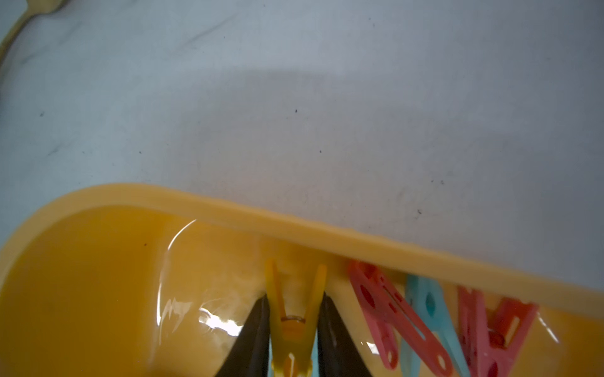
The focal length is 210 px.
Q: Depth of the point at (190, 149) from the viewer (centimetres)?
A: 12.5 centimetres
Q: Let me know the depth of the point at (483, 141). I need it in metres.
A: 0.112 metres
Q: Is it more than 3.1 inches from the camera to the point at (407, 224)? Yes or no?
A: yes
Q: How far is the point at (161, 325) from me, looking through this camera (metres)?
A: 0.124 metres
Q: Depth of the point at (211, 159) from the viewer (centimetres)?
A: 12.4 centimetres
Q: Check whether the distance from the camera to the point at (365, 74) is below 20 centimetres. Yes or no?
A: yes
